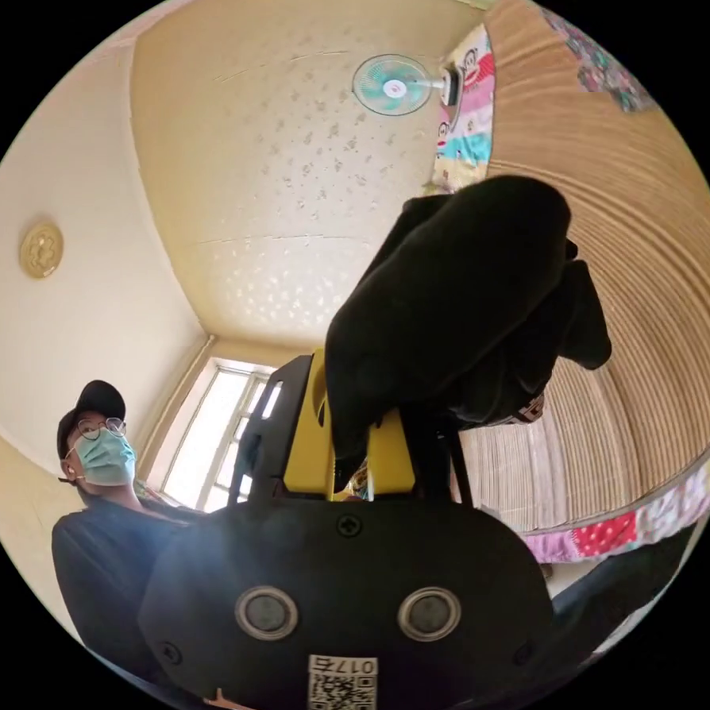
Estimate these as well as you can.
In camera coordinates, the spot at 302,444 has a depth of 7 cm.
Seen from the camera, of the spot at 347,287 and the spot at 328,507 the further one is the spot at 347,287.
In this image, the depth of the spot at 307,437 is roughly 7 cm.
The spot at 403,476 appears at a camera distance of 6 cm.
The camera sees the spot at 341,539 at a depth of 4 cm.
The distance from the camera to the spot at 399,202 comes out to 116 cm.
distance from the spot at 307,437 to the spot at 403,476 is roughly 3 cm
